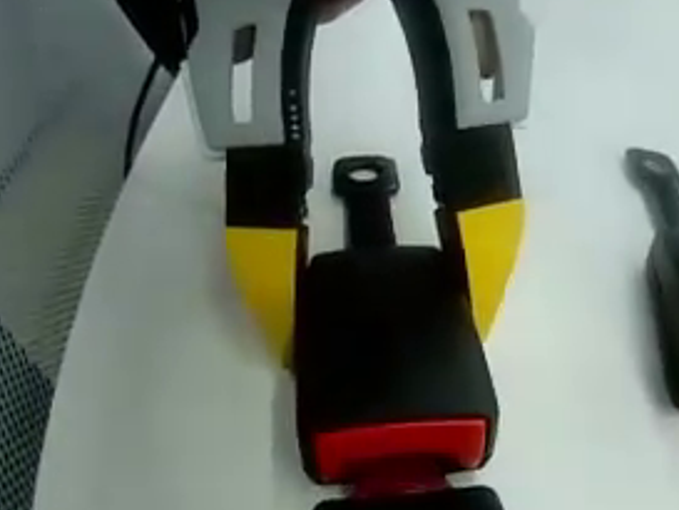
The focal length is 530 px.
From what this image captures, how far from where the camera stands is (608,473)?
134 millimetres

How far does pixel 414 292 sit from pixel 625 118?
0.797 ft

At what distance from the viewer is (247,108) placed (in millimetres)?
135

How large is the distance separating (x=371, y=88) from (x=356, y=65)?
36 millimetres

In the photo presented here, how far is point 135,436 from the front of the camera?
15.2 centimetres

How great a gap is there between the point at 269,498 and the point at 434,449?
0.165ft

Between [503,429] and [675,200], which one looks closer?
[503,429]

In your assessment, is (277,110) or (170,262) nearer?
(277,110)

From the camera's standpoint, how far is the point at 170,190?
249mm

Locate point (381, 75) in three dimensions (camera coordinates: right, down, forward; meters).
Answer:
(0.024, -0.117, 0.328)

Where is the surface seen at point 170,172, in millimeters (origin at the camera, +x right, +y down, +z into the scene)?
(-86, -45, 261)

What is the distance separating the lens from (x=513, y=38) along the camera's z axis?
0.13 m

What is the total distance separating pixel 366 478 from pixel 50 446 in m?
0.11

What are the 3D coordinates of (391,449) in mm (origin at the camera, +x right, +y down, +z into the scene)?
(12, 47, 121)

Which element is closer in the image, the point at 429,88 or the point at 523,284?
the point at 429,88

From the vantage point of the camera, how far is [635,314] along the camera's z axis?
0.18 metres

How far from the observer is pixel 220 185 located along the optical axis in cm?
24.8

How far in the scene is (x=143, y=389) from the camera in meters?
0.17

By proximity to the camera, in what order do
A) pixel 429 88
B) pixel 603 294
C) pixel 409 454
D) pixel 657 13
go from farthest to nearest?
1. pixel 657 13
2. pixel 603 294
3. pixel 429 88
4. pixel 409 454

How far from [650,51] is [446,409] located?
41.3 cm

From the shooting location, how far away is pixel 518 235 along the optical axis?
5.85 inches

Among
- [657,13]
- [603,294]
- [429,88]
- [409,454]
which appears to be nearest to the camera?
[409,454]

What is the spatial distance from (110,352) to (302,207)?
0.305 feet
